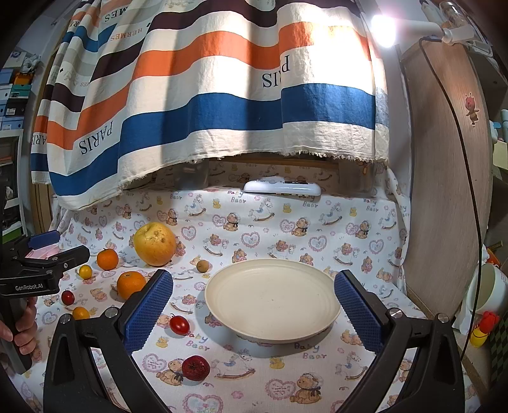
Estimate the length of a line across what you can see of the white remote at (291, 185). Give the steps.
Actual span ≈ 13.5 cm
Edge pixels: (245, 183), (320, 187)
Apparent span = √((320 − 245)² + (187 − 183)²) = 75 px
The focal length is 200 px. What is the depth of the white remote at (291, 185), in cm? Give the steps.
Distance from the camera = focal length × actual span / apparent span = 200 × 13.5 / 75 = 36.0 cm
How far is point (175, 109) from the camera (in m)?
0.303
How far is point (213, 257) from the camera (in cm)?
38.4
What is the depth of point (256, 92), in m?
0.341
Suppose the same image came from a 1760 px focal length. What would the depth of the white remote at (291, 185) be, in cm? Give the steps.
Distance from the camera = focal length × actual span / apparent span = 1760 × 13.5 / 75 = 316.8 cm
